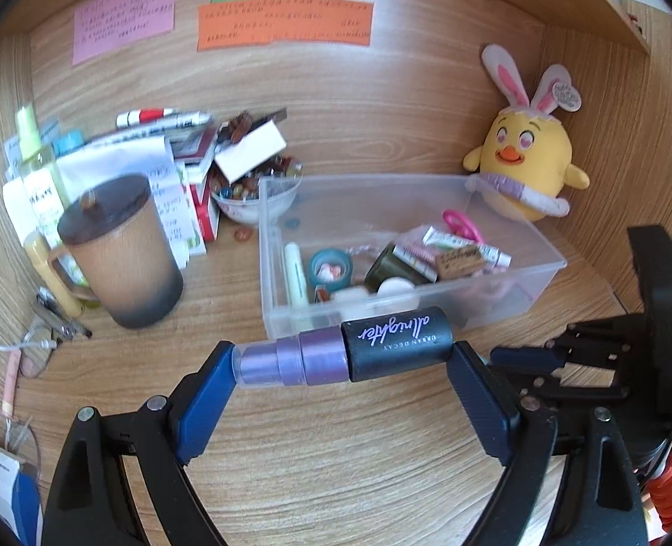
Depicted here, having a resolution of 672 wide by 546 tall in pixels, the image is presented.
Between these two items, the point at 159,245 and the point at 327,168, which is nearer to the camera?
the point at 159,245

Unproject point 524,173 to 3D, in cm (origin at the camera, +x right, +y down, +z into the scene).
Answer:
(24.8, -13.1, 29.8)

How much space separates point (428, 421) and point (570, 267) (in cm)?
32.1

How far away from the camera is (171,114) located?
0.24 meters

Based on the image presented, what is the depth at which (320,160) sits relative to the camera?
0.36m

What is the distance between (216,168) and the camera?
281 millimetres

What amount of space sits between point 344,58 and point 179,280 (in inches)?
12.33

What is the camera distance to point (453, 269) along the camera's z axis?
21.1cm

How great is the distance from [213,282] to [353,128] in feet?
0.86

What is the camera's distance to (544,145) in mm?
272

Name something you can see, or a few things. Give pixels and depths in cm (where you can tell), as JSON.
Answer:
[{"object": "yellow plush chick", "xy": [525, 164], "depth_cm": 29.5}, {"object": "coloured notes", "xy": [285, 21]}, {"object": "wooden desk", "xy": [321, 477], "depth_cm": 14.5}, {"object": "whole lidded brown mug", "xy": [123, 251], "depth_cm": 16.2}, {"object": "black-and-purple bottle", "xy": [345, 353], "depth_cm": 10.1}]

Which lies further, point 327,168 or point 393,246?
point 327,168

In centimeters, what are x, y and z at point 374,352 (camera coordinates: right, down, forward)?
(1.4, 2.9, 10.0)

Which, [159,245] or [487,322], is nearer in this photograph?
[159,245]

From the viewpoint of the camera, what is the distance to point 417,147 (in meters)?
0.39

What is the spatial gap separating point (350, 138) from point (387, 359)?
0.33 meters

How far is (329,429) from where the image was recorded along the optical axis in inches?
6.68

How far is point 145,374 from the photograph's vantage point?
183mm
